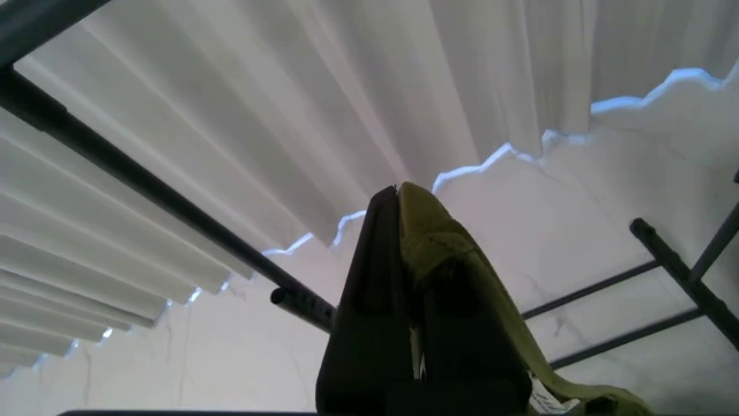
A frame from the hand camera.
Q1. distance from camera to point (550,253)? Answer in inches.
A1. ~44.1 in

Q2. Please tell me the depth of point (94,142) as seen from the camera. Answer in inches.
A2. ~12.0 in

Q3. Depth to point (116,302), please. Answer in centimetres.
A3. ~149.3 cm

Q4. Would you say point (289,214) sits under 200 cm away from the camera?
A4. yes

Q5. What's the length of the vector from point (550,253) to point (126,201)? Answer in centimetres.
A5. ~129.5 cm

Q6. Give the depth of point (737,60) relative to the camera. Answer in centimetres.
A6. ~113.1 cm

